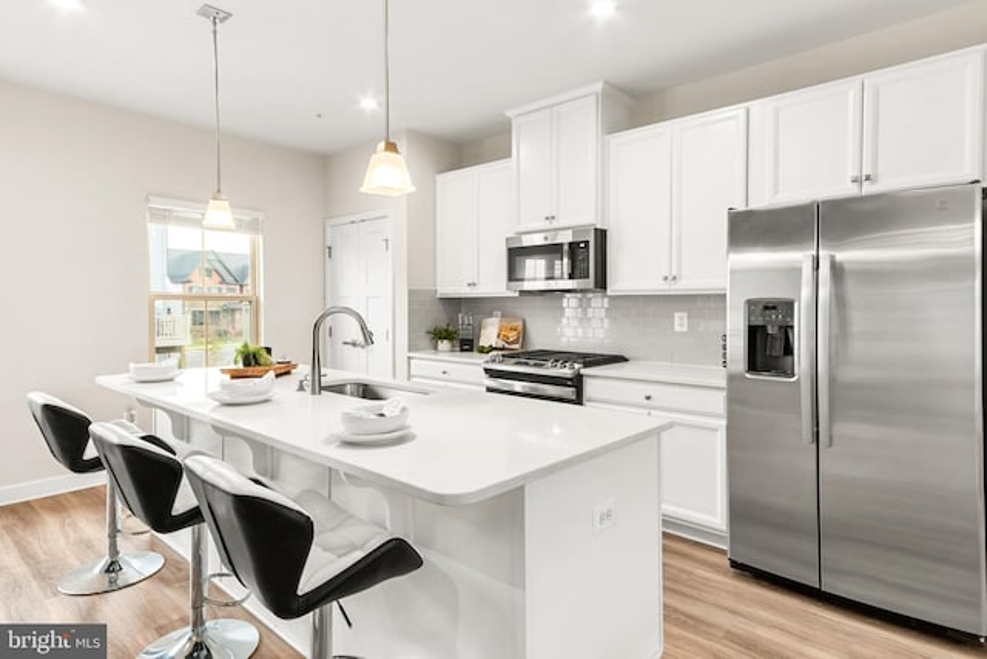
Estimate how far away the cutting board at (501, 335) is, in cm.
468.0
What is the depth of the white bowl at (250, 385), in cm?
218.0
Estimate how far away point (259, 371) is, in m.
2.71
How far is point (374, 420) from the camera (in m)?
1.58
